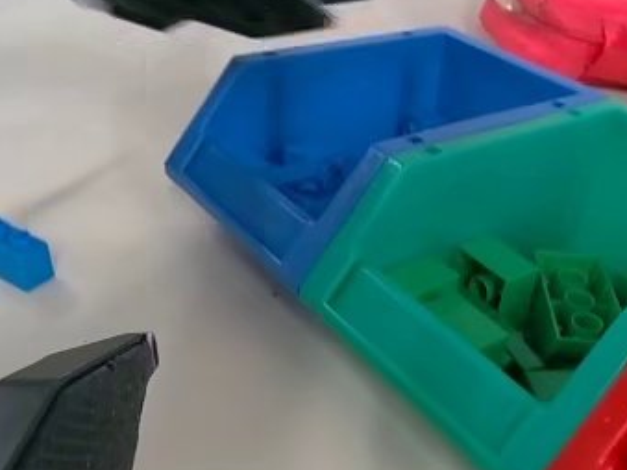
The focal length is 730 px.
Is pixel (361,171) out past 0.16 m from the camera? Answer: yes
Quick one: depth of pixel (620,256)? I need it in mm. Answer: 328 mm
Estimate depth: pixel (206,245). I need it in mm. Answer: 363 mm
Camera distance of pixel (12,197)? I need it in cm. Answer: 38.8 cm
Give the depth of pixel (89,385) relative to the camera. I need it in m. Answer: 0.080 m
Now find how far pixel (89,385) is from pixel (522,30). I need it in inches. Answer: 22.1 in
